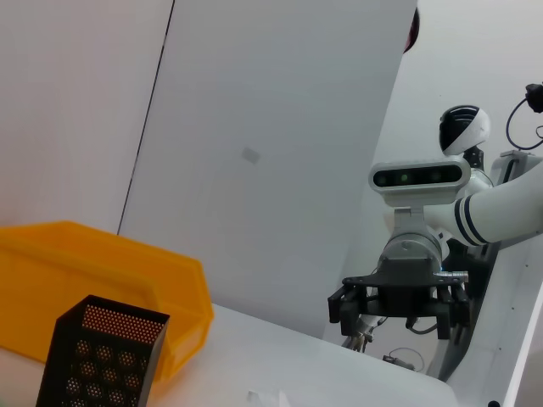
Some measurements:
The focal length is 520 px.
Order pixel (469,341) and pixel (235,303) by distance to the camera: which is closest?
Pixel (235,303) sits closer.
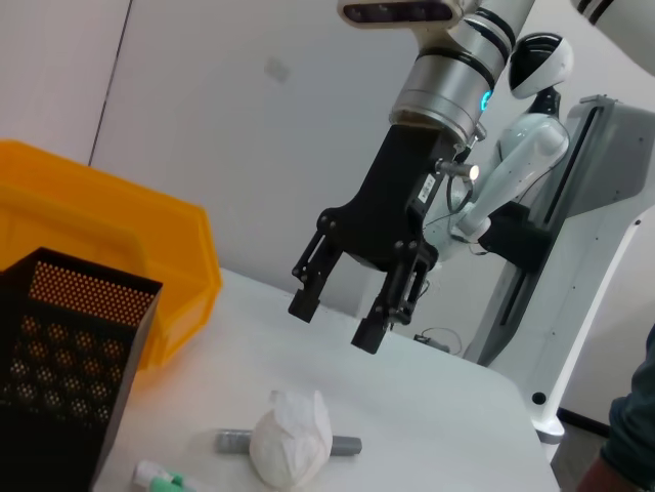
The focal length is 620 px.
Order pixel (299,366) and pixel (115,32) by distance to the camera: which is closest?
Pixel (299,366) sits closer.
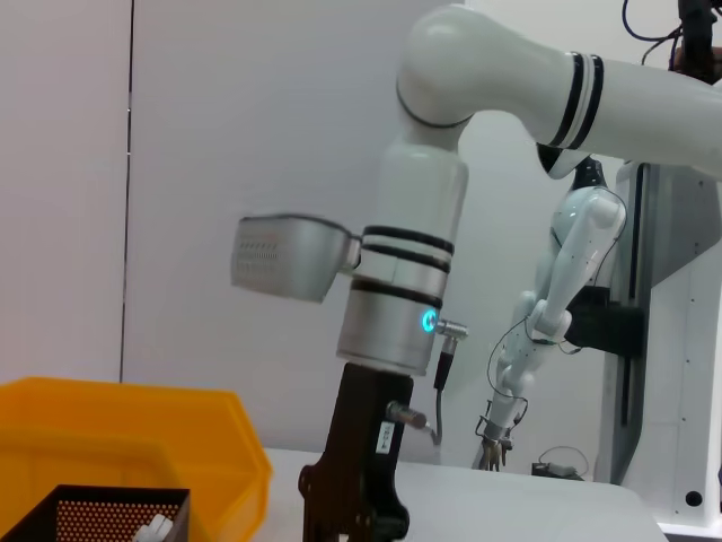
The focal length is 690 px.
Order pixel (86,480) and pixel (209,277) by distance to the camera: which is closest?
Pixel (86,480) sits closer.
